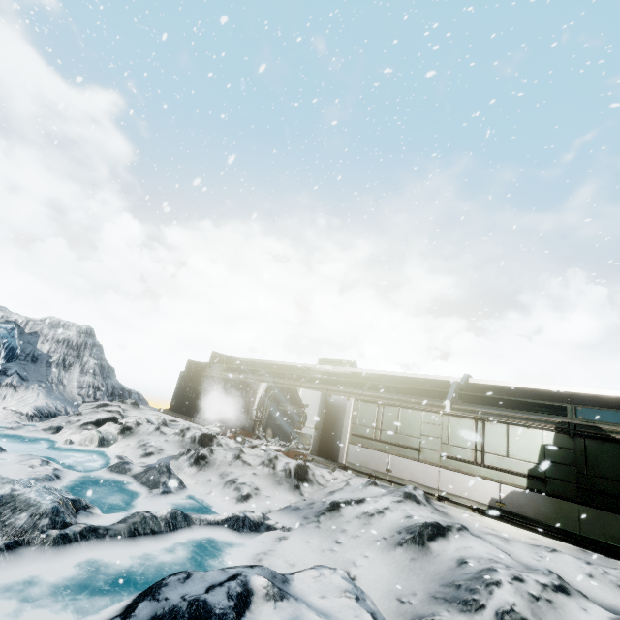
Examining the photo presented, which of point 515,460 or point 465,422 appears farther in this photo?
point 465,422

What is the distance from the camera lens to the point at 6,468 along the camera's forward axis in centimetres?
841

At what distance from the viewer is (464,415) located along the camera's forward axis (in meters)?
10.8

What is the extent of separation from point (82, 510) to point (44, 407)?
12237 mm

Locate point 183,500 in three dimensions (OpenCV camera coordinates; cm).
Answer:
(-358, 539, 878)

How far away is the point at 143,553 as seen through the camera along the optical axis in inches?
231

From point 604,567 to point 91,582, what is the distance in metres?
10.3

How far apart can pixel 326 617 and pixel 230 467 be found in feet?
22.3

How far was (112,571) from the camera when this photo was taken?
5367 millimetres

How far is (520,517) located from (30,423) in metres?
19.6

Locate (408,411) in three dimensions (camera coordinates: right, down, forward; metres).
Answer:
(3.78, 3.90, 11.93)

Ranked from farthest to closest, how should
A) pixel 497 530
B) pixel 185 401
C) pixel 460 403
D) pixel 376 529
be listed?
pixel 185 401 > pixel 460 403 > pixel 497 530 > pixel 376 529

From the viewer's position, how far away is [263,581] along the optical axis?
4891mm

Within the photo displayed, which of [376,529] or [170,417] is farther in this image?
[170,417]

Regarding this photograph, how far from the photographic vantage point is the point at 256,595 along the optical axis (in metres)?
4.62

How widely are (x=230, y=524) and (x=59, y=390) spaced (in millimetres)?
17070

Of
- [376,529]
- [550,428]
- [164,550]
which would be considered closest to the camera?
[164,550]

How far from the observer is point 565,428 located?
9.35 meters

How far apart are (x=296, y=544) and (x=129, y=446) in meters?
8.99

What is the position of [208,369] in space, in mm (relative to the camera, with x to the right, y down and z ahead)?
(-7026, 4135, 21516)

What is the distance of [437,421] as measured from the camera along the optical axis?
11195 millimetres

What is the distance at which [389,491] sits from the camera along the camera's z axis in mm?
9289

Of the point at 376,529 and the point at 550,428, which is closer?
the point at 376,529
